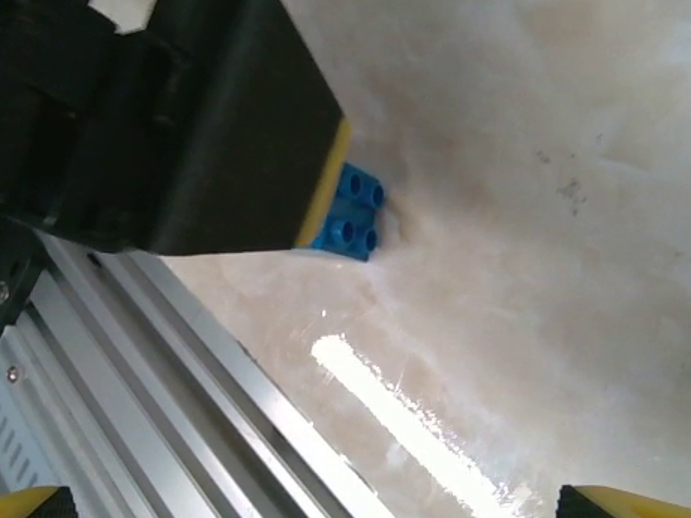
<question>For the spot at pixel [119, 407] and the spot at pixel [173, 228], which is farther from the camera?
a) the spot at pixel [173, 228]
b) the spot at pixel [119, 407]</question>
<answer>b</answer>
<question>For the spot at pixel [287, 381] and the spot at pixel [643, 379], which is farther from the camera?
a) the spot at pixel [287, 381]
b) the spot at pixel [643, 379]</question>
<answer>a</answer>
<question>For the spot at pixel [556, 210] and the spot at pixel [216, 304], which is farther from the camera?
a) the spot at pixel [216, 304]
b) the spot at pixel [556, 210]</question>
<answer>a</answer>
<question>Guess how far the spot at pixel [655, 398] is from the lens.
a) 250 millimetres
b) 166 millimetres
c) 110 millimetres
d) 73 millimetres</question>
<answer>b</answer>
